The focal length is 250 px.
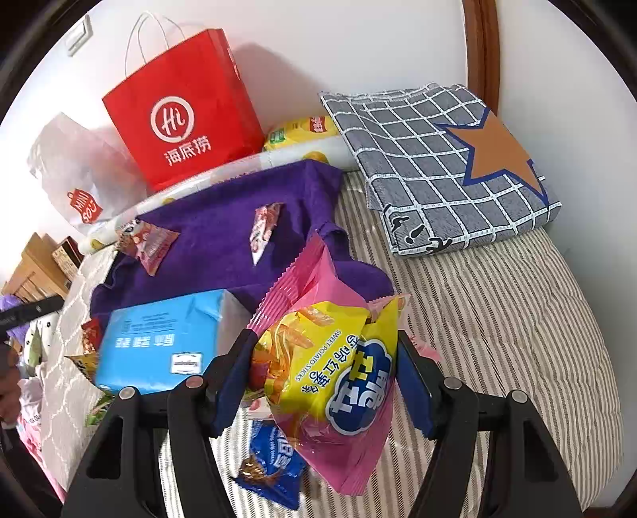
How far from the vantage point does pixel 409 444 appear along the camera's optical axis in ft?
0.438

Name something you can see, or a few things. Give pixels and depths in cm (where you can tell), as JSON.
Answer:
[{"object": "white plastic bag", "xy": [76, 175]}, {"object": "pink-and-yellow sweet potato stick bag", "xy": [331, 383], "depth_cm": 8.4}, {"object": "folded grey checked fabric", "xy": [430, 167], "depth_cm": 25.6}, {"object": "light blue pack", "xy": [159, 343], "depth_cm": 14.9}, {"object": "red paper bag", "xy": [183, 116], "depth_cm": 27.9}, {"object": "purple cloth", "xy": [223, 235], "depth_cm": 29.9}]

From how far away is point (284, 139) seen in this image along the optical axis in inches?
14.27

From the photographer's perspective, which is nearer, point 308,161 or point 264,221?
point 264,221

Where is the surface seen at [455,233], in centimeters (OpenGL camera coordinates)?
(12.5, 3.5, -20.6)

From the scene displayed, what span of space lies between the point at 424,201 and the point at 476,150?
149mm

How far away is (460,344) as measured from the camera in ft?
0.563

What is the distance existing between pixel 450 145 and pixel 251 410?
382 millimetres

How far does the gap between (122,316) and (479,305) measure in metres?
0.333

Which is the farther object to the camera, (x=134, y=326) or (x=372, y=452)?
(x=134, y=326)

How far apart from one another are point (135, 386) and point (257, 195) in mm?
284

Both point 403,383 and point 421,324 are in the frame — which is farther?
point 421,324

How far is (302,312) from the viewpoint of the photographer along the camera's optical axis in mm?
100

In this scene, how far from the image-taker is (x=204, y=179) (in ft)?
1.074

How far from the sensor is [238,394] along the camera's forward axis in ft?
0.269

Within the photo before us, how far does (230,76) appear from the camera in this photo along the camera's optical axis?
257 mm

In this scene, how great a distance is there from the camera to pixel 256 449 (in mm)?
133

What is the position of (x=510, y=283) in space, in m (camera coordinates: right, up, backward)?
(0.187, -0.013, -0.191)
